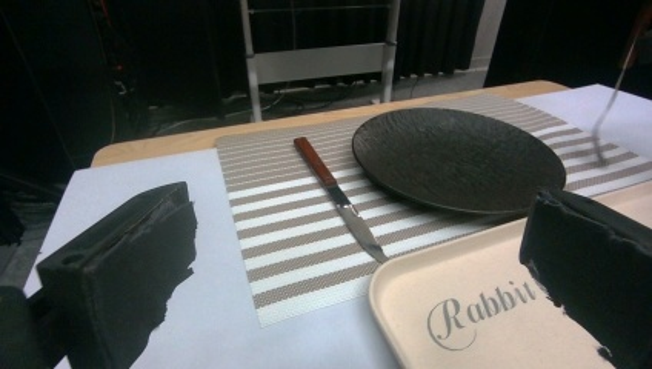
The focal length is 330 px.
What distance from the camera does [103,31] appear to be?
141.7 centimetres

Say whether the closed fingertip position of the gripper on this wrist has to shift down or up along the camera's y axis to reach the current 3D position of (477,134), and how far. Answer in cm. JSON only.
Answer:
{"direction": "up", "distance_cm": 6.5}

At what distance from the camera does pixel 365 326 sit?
20.7cm

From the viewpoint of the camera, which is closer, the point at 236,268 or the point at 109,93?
the point at 236,268

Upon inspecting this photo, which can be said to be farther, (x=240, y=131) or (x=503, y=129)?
(x=240, y=131)

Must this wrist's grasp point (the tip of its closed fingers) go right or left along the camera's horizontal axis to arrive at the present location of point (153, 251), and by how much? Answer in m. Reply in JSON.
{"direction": "left", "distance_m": 0.048}

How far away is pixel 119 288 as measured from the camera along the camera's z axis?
2.43 inches

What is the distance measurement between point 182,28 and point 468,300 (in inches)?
63.24

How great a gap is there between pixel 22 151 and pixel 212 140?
1.083 metres

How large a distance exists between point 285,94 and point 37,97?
1.333 metres

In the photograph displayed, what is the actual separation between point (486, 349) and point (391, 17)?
5.737 feet

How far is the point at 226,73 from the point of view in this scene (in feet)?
6.414

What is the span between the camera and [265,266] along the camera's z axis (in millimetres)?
245

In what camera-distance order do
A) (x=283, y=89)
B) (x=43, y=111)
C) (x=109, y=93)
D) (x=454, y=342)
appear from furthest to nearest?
1. (x=283, y=89)
2. (x=109, y=93)
3. (x=43, y=111)
4. (x=454, y=342)

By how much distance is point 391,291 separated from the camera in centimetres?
22.4

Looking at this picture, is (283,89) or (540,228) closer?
(540,228)

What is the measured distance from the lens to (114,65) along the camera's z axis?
1454 millimetres

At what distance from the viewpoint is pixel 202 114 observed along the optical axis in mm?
1705

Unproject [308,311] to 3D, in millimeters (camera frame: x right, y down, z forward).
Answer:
(-11, 82, 215)

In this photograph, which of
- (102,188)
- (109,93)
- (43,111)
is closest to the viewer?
(102,188)

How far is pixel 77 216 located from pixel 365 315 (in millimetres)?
262

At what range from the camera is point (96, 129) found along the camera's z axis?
3.999 feet

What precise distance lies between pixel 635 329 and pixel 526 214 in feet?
0.838

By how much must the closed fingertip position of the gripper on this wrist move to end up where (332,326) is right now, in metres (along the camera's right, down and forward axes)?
(-0.006, 0.082, 0.094)

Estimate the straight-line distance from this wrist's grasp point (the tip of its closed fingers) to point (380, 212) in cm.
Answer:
18.5

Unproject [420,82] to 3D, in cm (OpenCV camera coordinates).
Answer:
(69.6, -74.1, 241.2)

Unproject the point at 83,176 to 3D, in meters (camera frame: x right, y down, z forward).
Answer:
(-0.251, -0.009, 0.344)
